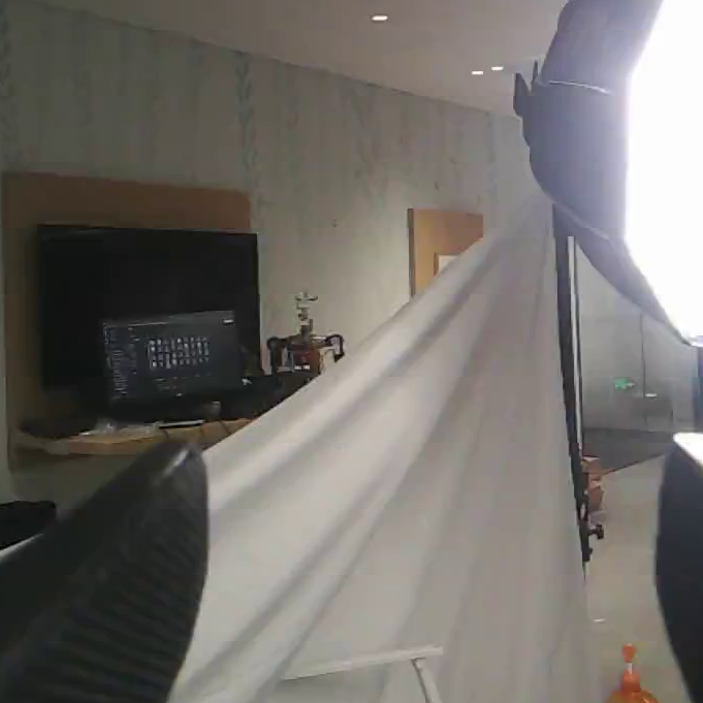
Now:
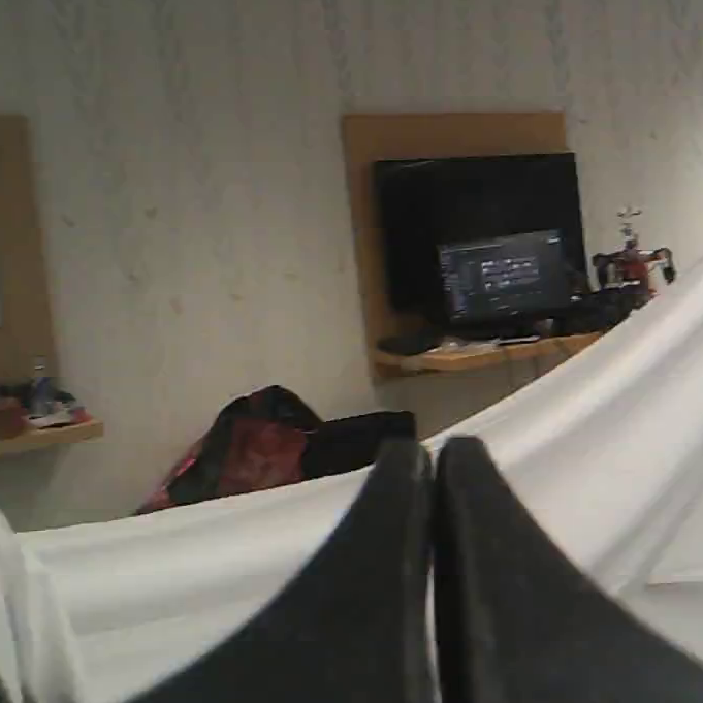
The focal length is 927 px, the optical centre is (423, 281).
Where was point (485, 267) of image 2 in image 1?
[153, 346]
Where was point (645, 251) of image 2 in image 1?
[319, 336]
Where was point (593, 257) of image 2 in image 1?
[267, 340]
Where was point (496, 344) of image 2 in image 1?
[155, 427]
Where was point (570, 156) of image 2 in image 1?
[252, 237]
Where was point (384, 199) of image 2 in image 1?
[45, 266]
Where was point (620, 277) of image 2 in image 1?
[293, 361]
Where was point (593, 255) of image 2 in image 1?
[267, 338]
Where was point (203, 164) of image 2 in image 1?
out of view
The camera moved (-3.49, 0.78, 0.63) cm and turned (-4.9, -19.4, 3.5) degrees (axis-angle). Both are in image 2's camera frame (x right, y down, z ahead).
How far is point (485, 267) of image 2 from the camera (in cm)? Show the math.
Match in image 1: (153, 346)
Lens distortion: small
With the camera's turn undone = (153, 346) rotated by (4.9, 19.4, -3.5) degrees = (476, 271)
Parallax in x = 476 - 485 = -9 px, too small to triangulate
Depth ≈ 401.0 cm
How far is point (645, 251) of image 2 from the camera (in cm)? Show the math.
Match in image 1: (319, 336)
Lens distortion: small
With the camera's turn undone = (319, 336) rotated by (4.9, 19.4, -3.5) degrees = (638, 253)
Parallax in x = 638 - 645 = -7 px, too small to triangulate
Depth ≈ 496.7 cm
